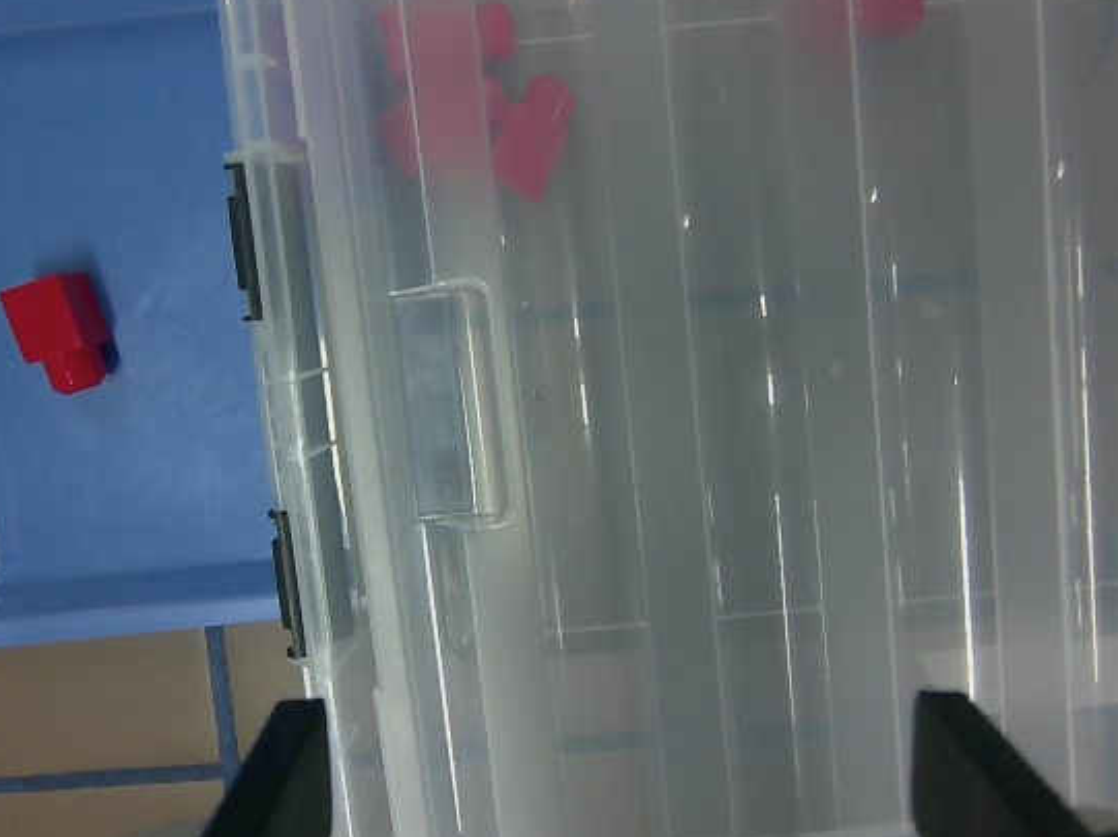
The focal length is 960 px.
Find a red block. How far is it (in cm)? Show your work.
Location: (60, 327)
Endpoints: (40, 279), (83, 389)
Size in pixels = √((83 − 40)² + (389 − 279)²) = 118 px
Actual size ≈ 5.7 cm
Depth = focal length × actual size / size in pixels = 960 × 5.7 / 118 = 46.4 cm
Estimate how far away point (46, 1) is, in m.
0.454
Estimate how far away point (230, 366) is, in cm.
49.1
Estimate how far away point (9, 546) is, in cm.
50.4
